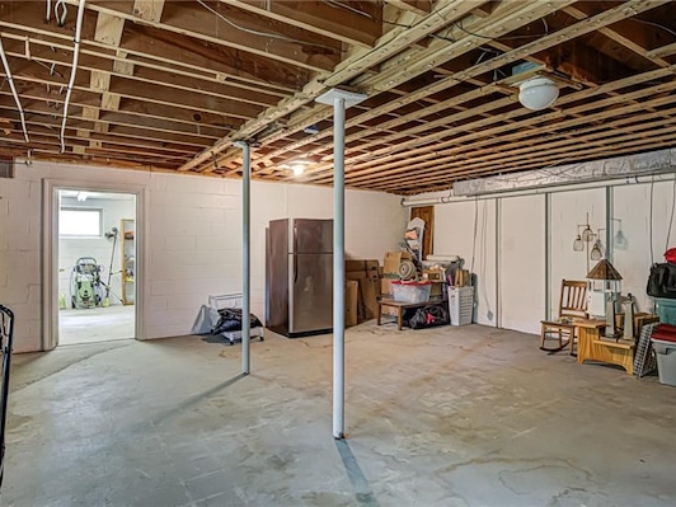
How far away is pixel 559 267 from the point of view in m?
6.50

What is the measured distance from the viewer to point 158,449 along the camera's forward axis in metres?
2.97

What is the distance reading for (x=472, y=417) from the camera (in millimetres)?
3485

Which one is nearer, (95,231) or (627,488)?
(627,488)

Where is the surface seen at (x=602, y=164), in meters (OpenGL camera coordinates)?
(3.30, 1.11, -5.44)

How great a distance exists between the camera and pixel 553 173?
6.04 m

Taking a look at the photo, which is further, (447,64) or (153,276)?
(153,276)

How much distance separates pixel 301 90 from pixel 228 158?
2448mm

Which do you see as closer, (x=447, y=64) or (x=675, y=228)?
(x=447, y=64)

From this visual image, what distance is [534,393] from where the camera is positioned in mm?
4043

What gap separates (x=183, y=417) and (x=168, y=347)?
8.56 feet

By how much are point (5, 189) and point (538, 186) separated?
6981mm

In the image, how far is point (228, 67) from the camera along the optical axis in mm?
2907

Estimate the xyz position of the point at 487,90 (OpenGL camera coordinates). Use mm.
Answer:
(1081, 1176, -3186)

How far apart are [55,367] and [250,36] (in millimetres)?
4317

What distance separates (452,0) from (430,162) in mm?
3925

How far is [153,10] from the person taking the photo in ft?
7.14

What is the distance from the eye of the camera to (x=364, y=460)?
2799mm

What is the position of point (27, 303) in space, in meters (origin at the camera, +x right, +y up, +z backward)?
(-3.90, -0.62, -5.69)

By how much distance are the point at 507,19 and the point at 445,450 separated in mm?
2572

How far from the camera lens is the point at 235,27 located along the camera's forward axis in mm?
2457

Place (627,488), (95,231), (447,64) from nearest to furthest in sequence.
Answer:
(627,488) < (447,64) < (95,231)

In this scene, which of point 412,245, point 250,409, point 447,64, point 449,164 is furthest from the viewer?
point 412,245
